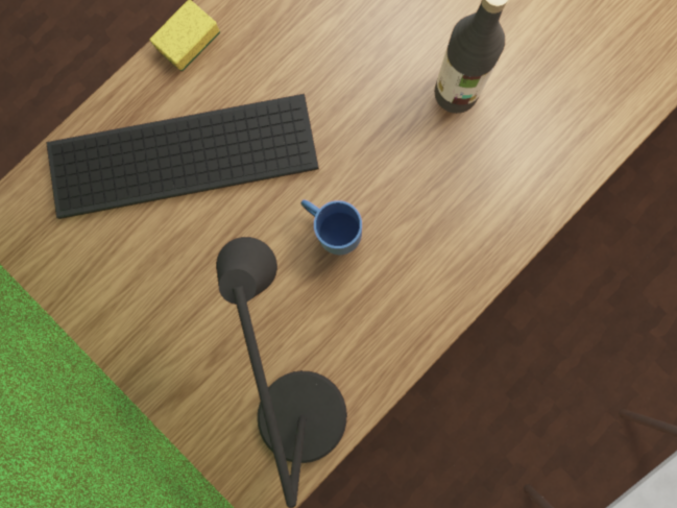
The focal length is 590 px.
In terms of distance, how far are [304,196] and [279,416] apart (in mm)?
354

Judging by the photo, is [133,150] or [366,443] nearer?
[133,150]

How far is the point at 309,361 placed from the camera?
95.2 centimetres

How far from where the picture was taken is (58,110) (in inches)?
78.86

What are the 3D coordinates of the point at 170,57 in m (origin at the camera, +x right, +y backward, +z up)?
(-0.275, -0.983, 0.321)

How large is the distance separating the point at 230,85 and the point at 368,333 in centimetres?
47.7

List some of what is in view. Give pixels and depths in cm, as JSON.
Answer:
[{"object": "sponge", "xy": [186, 35], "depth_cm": 98.6}, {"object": "mug", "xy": [336, 225], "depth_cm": 97.1}, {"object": "bottle", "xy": [472, 54], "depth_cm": 79.1}, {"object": "keyboard", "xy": [180, 155], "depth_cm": 98.4}]

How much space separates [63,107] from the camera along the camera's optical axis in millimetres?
2003

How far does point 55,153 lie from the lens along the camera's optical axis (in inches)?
38.97

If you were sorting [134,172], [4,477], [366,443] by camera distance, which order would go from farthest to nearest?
[366,443], [134,172], [4,477]

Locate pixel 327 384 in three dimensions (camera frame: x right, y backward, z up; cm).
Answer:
(-1.8, -92.9, -20.4)

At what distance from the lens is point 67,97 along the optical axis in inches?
79.01

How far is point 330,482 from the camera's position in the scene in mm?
1831

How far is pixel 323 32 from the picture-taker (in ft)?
3.329

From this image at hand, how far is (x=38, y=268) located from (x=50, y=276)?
25 mm

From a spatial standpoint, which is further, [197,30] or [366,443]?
[366,443]

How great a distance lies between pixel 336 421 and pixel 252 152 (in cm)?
45.1

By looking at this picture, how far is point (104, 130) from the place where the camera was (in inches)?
39.22
